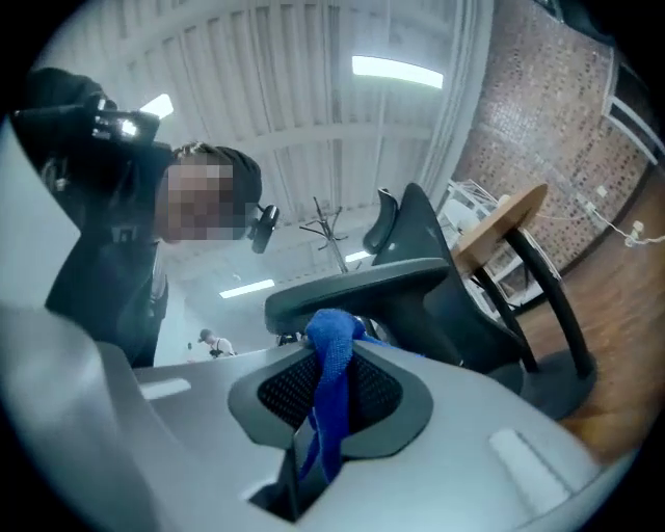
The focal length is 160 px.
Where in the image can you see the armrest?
(357, 287)

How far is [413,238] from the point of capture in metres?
0.47

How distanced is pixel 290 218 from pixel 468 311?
2.96 m

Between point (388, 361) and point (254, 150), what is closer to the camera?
point (388, 361)

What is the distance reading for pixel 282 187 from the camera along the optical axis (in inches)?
89.59

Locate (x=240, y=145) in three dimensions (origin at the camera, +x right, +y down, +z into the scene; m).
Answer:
(-1.215, -1.503, 1.545)

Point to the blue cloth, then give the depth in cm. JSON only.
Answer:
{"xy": [330, 349], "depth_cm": 8.6}

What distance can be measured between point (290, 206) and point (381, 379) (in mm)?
2883

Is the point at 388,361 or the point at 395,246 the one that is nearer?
the point at 388,361

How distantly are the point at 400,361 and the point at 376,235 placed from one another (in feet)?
2.29

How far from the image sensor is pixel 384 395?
0.06m

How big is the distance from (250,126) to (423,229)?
2.24m

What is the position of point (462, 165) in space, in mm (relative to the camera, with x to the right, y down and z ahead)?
(2043, -1567, 1855)

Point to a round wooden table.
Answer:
(500, 224)

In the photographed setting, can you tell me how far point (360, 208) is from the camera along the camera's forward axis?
120.41 inches

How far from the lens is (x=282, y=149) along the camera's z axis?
1.78m

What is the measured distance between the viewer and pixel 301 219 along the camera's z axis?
2.94m

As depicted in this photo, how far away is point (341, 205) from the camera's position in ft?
9.54

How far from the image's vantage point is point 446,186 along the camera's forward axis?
231.3cm

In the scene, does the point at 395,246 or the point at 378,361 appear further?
the point at 395,246
